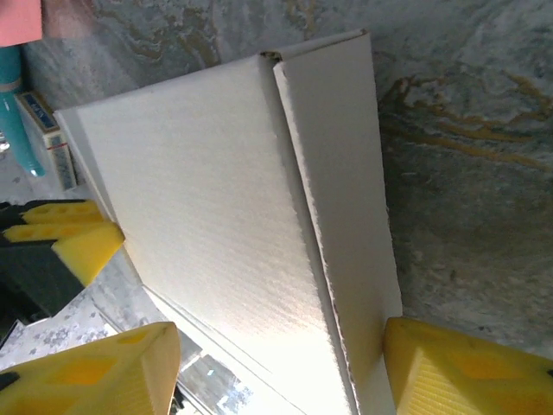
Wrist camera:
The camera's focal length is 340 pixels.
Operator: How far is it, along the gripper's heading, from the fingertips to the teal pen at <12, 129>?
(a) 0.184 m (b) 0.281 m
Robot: b
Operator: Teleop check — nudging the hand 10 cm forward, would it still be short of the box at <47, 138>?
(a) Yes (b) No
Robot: a
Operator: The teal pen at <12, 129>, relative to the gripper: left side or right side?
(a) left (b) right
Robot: a
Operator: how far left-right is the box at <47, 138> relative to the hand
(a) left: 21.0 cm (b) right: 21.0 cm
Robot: a
